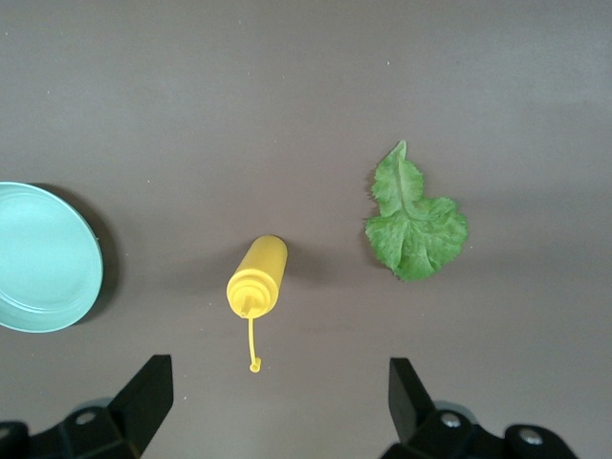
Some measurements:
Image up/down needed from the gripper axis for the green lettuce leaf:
Up
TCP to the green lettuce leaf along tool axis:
297 mm
